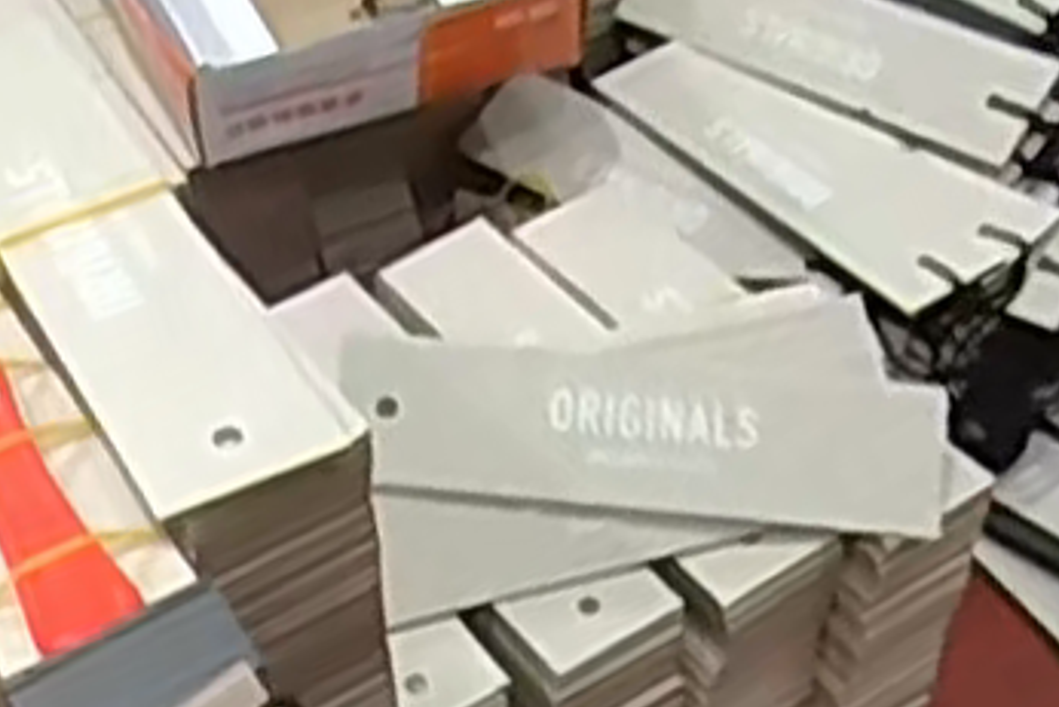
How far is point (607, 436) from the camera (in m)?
0.39
